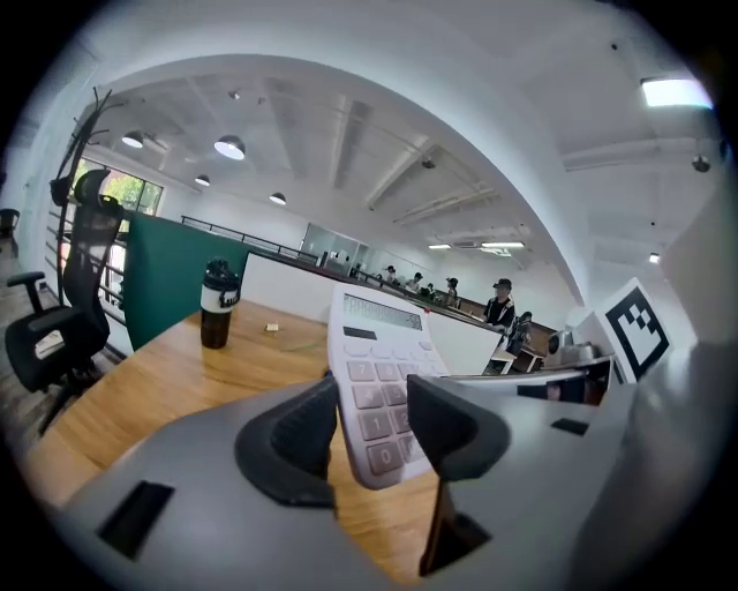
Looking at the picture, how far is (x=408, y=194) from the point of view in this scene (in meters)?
4.252

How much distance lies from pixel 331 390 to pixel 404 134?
328.7 cm

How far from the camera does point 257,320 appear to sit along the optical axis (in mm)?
558

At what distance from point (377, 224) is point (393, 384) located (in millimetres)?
6013

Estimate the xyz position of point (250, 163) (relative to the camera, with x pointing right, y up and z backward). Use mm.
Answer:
(-3737, 4141, -4123)

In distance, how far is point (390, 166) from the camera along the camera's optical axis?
348.3cm

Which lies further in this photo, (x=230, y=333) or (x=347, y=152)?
(x=347, y=152)

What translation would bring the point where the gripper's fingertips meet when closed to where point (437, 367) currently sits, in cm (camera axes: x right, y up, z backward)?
(4.8, -0.7, -2.0)

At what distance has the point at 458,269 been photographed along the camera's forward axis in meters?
5.244

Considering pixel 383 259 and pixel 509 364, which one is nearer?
pixel 509 364

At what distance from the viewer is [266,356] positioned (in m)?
0.407

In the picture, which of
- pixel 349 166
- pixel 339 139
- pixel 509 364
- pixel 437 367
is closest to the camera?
pixel 437 367

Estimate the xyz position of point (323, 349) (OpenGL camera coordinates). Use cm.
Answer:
(-15.1, -18.7, -56.0)

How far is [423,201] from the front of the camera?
14.051 feet

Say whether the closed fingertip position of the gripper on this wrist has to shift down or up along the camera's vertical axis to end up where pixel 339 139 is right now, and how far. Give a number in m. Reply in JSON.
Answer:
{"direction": "up", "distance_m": 3.298}

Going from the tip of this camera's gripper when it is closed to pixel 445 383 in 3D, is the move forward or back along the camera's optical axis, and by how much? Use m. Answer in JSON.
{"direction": "back", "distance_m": 0.035}

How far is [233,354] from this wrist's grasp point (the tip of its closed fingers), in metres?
0.426

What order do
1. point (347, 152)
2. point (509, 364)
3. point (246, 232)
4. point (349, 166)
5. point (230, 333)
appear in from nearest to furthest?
point (230, 333) < point (509, 364) < point (347, 152) < point (349, 166) < point (246, 232)

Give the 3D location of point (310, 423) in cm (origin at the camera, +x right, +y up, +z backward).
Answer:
(-2.6, -5.8, -6.5)

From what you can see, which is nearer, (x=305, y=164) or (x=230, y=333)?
(x=230, y=333)

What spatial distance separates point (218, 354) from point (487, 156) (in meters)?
1.728

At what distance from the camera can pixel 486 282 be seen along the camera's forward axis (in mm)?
4455

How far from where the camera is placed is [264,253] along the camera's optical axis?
67.7cm

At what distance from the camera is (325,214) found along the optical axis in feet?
17.157

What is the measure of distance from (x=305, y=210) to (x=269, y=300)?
5338mm

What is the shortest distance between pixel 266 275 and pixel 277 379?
0.486 m

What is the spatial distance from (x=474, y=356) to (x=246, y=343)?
1350mm
